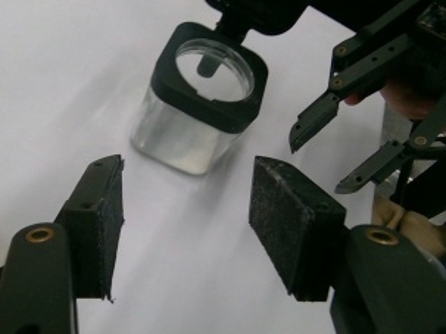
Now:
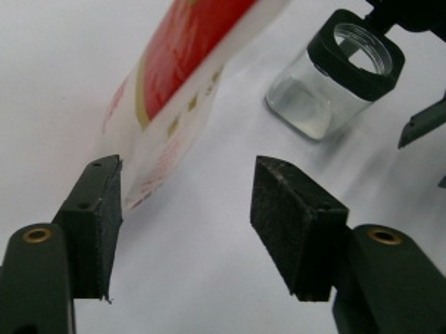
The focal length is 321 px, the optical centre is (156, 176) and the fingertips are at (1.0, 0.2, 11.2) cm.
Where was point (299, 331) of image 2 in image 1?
out of view
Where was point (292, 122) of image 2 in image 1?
[166, 161]
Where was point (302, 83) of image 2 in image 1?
[163, 121]
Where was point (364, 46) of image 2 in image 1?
[224, 59]
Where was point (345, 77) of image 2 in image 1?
[202, 112]
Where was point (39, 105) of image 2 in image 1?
out of view
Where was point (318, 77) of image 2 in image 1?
[176, 115]
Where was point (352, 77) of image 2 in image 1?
[209, 112]
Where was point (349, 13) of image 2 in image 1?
[195, 26]
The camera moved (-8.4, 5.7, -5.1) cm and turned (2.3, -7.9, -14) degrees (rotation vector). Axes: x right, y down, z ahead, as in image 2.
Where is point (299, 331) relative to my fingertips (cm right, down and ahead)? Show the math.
Same point in image 1: out of view, so can't triangulate
Depth by eye: about 23.3 cm
Right of the camera: about 10.5 cm
Down from the camera: about 11.4 cm
Offset = (right, down, depth) - fingertips = (10.5, 11.4, 23.3) - (1.0, 0.2, 11.2) = (9.5, 11.2, 12.1) cm
Would closing now pinch that exact spot? no
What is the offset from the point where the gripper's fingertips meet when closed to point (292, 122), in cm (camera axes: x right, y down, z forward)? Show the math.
Same point in image 1: (166, 161)
Lens distortion: small
With the camera's turn undone = (166, 161) rotated by (-2.3, 7.9, 14) degrees = (212, 182)
Parallax in x = 212 - 292 = -80 px
Pixels from centre = 212 - 156 = 56 px
Depth = (focal length * move right - pixels from centre * move ahead) / parallax = (321 * (-8.4) - 56 * (-5.1)) / (-80) = (-2696.4 - (-285.6)) / (-80) = -2410.8 / (-80) = 30.1 cm
Right of the camera = (x - centre x) * depth / focal length = (292 - 156) * 30.1 / 321 = 12.8 cm
Down from the camera = (y - centre y) * depth / focal length = (122 - 176) * 30.1 / 321 = -5.1 cm
Offset = (right, down, depth) - fingertips = (12.8, -5.1, 30.1) - (1.0, 0.2, 11.2) = (11.8, -5.3, 18.9) cm
Would closing now pinch that exact spot? no
